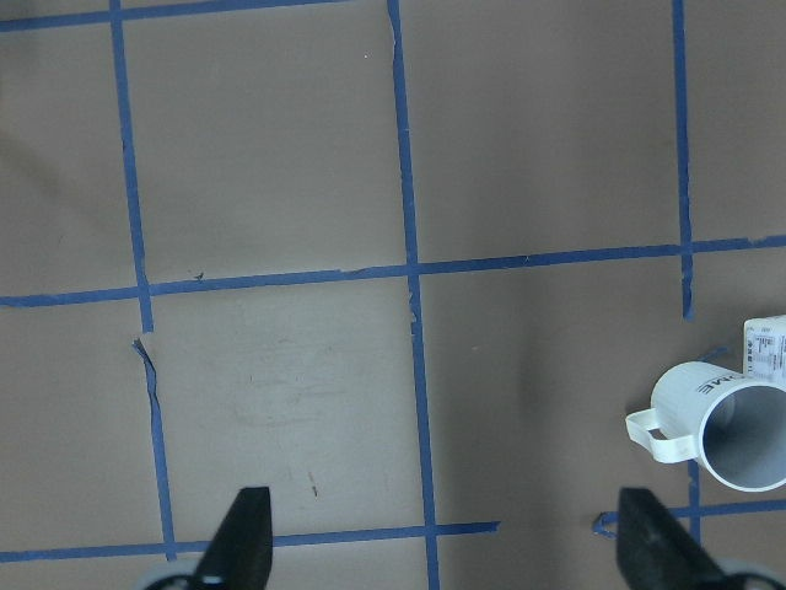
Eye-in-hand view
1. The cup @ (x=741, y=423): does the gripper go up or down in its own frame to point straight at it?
The gripper should go down.
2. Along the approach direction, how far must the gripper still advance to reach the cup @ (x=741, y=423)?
Still 12.7 in.
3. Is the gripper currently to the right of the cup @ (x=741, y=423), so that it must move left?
nope
